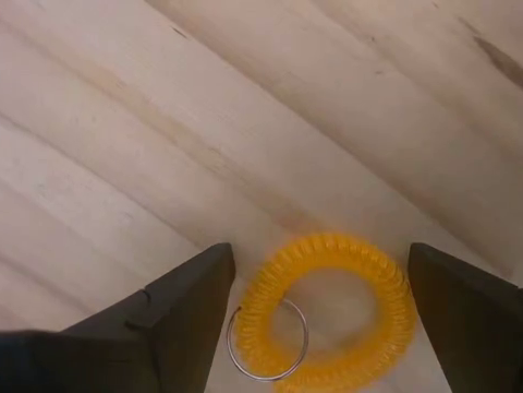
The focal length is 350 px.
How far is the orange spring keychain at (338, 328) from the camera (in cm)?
10.1
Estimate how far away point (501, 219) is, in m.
0.101
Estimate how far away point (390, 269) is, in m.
0.098
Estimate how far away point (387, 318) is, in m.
0.101
